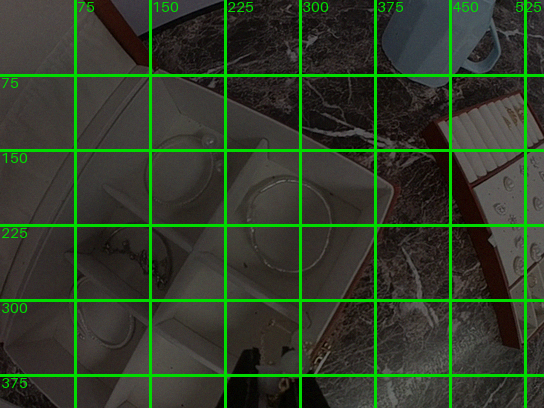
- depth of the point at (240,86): 0.235m
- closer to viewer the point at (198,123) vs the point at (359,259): the point at (359,259)
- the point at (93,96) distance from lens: 0.156m
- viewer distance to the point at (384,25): 0.255m
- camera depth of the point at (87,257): 0.188m
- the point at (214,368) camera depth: 0.151m
